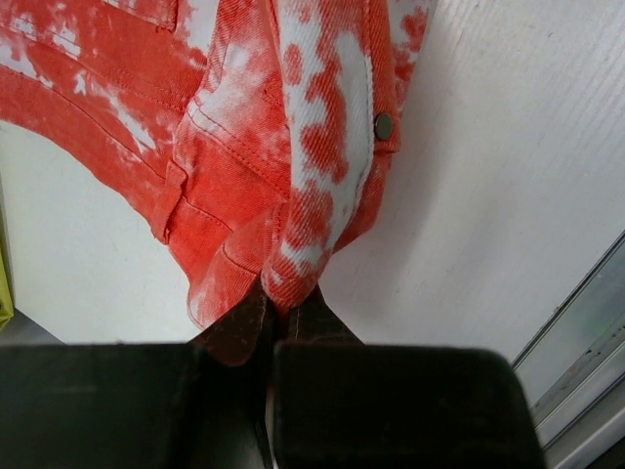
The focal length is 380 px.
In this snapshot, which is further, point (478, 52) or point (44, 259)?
point (44, 259)

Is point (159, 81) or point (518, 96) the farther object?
point (159, 81)

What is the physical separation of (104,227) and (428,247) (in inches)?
9.70

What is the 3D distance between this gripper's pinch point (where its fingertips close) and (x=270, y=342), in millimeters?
65

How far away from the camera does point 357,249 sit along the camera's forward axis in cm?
21.2

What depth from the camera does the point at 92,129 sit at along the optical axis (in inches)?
9.90

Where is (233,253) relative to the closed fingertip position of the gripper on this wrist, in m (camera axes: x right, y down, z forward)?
(-0.025, -0.010, 0.012)

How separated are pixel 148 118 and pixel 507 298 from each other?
219 mm

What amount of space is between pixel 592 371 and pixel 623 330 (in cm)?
2.7

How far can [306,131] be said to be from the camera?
3.77 inches

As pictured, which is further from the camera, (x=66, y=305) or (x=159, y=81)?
(x=66, y=305)

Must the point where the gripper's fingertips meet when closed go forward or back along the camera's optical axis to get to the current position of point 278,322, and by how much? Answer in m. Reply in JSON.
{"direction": "back", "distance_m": 0.051}

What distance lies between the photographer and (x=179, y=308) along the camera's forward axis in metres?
0.30

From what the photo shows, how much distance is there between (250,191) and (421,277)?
10.3cm

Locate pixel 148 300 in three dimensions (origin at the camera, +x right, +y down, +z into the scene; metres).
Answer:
(-0.128, 0.051, 0.312)

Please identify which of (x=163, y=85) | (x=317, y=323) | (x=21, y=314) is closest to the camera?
(x=317, y=323)

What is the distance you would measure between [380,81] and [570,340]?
16.0 centimetres

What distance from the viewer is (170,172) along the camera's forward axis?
0.755 ft

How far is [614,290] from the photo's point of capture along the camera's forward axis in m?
0.17

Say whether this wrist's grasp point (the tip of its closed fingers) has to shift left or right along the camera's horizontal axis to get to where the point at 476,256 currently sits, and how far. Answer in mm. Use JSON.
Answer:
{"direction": "right", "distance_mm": 89}

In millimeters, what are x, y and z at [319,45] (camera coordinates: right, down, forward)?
(4, -47, 93)

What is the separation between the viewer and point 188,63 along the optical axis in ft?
0.66

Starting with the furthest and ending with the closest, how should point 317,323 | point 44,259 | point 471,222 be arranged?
point 44,259
point 471,222
point 317,323

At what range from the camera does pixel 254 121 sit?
0.20 m

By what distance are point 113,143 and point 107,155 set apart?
0.01m

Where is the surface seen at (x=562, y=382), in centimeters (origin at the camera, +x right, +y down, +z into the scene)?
(13.0, 7.3, 19.2)

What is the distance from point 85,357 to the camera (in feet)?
0.11
